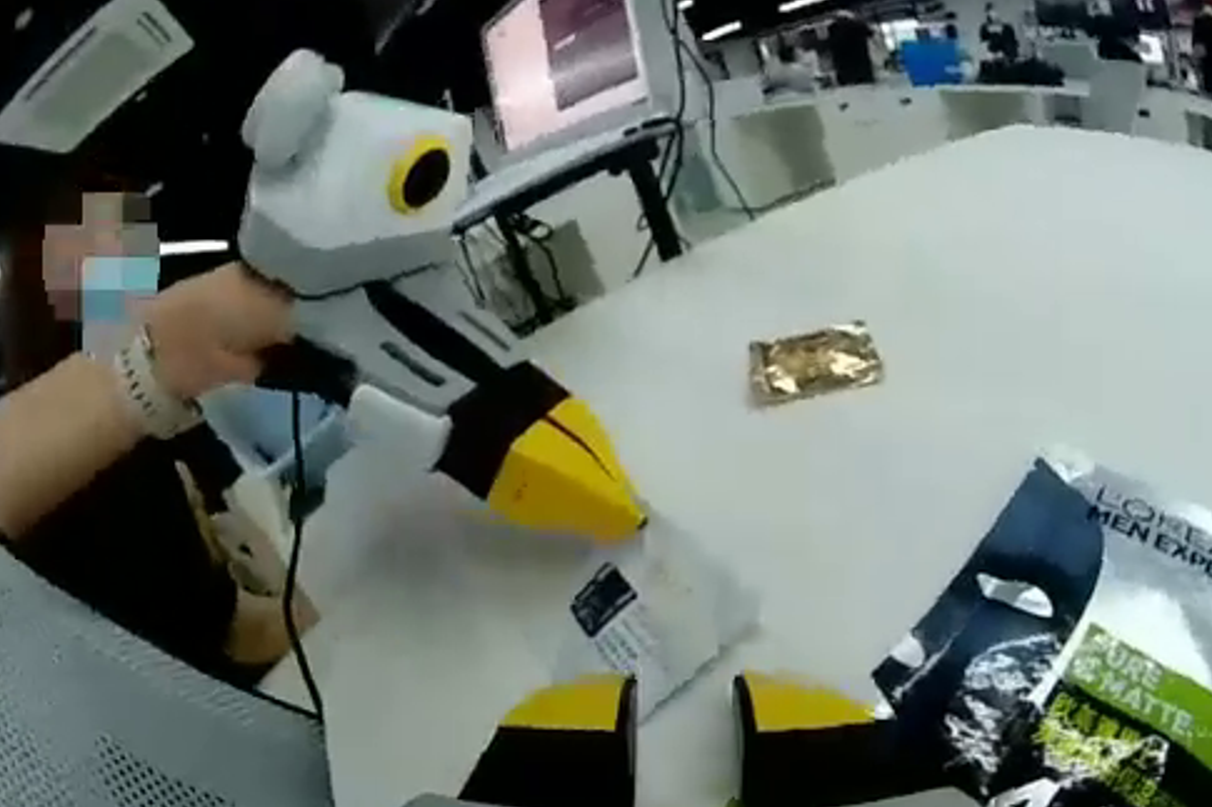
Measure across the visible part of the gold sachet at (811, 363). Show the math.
Physical size ~ 6.4 cm
Edge pixels: (751, 375), (876, 351)
Size in pixels = sqrt((876 - 751)**2 + (375 - 351)**2) = 127 px
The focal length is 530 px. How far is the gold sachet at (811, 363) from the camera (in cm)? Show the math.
Distance = focal length * physical size / size in pixels = 530 * 6.4 / 127 = 26.7 cm
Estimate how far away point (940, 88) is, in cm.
176.7
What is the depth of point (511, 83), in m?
0.59
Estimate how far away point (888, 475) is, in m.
0.18
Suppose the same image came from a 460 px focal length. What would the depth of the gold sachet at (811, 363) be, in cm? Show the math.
Distance = focal length * physical size / size in pixels = 460 * 6.4 / 127 = 23.2 cm
